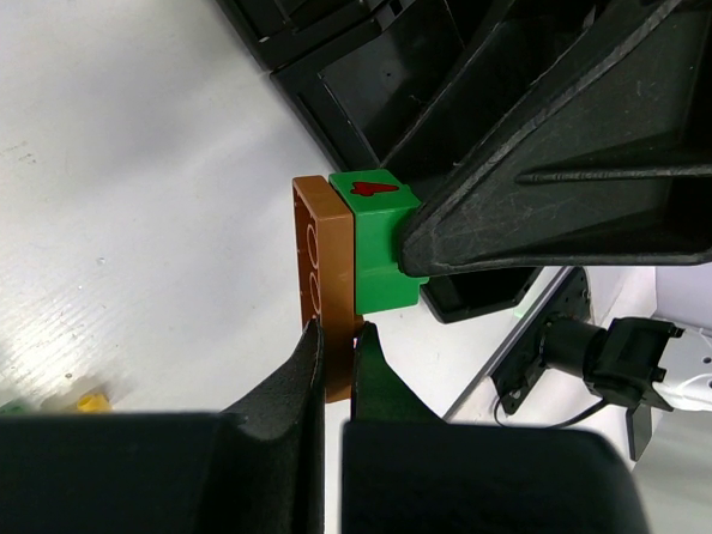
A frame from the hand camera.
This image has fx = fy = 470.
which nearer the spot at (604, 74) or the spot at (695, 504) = The spot at (604, 74).
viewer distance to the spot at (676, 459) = 115.9 centimetres.
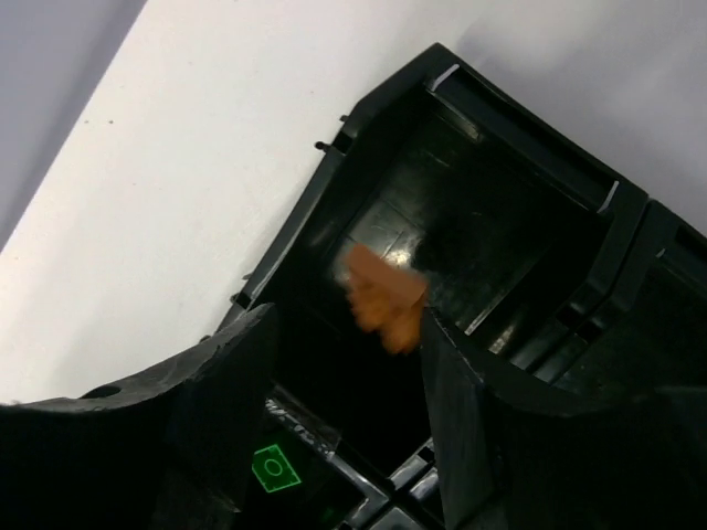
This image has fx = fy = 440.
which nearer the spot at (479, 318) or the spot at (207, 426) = The spot at (207, 426).
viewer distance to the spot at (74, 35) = 27.8 centimetres.
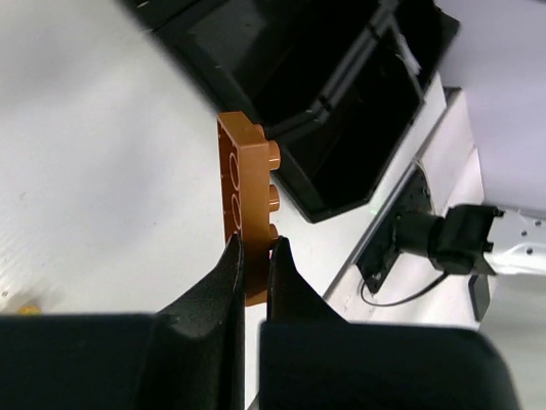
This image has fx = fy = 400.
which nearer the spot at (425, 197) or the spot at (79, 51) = The spot at (79, 51).
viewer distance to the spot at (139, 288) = 32.6 centimetres.
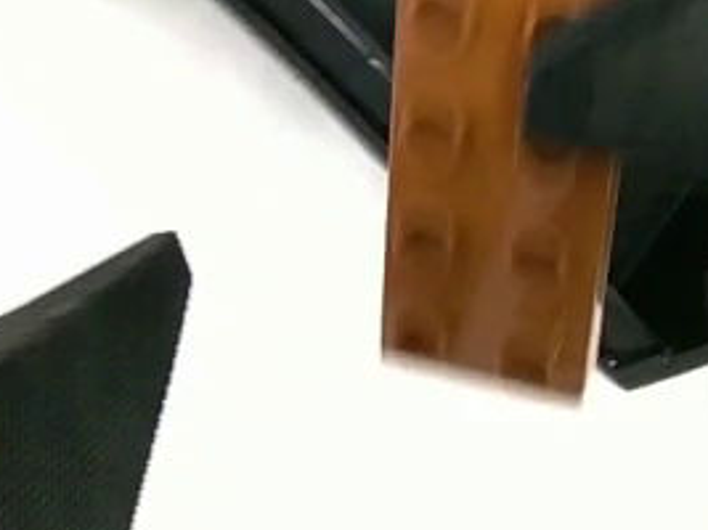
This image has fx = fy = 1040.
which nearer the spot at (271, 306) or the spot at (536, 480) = The spot at (271, 306).
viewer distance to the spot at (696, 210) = 40.3 centimetres.
